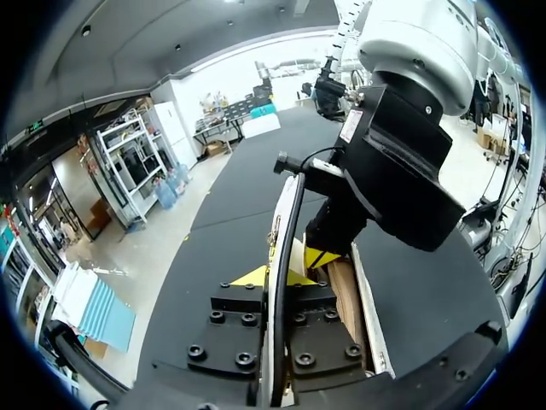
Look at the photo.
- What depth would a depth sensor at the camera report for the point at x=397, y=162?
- 6.7cm
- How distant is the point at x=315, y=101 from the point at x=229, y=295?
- 489.6cm
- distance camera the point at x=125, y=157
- 271.4cm
